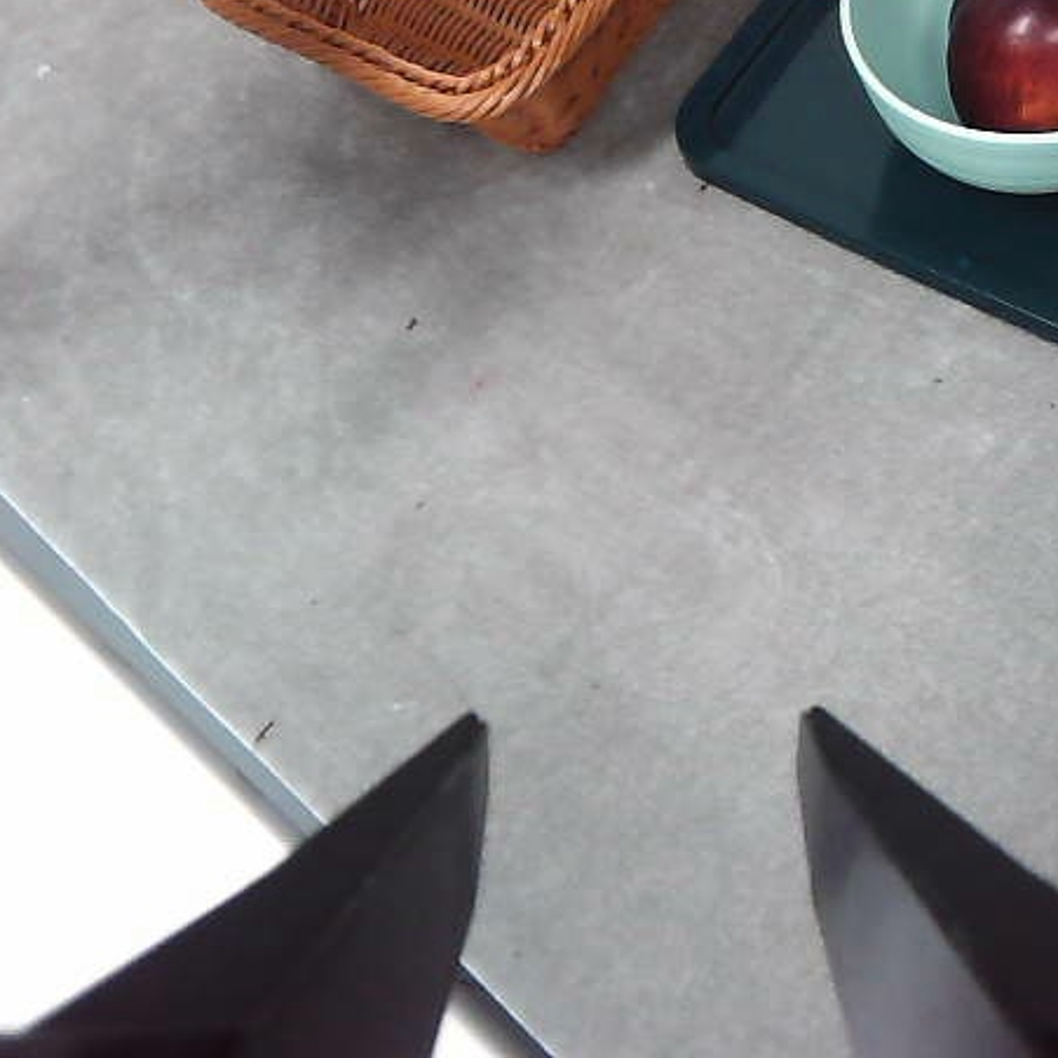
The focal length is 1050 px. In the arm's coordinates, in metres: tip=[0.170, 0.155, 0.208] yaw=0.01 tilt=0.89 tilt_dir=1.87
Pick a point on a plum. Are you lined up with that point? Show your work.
Plum: at (1047, 29)
Where the gripper would land if lowered vertically: (876, 909)
Gap right in the picture: about 0.079 m
Gap up in the picture: about 0.225 m
Picture right, in the arm's axes = (cos(yaw), sin(yaw)) = (cos(0.01), sin(0.01)) = (1.000, 0.010)
Picture up, in the arm's axes = (-sin(yaw), cos(yaw)) = (-0.010, 1.000)
Move = gap right * picture right + gap up * picture up = 0.079 * (1.000, 0.010) + 0.225 * (-0.010, 1.000) = (0.077, 0.226) m
New position = tip + move = (0.170, 0.155) + (0.077, 0.226) = (0.247, 0.381) m
Length of the move = sqrt(0.077^2 + 0.226^2) = 0.239 m
Lined up (within 0.02 m)? 0.239 >= 0.02, so no
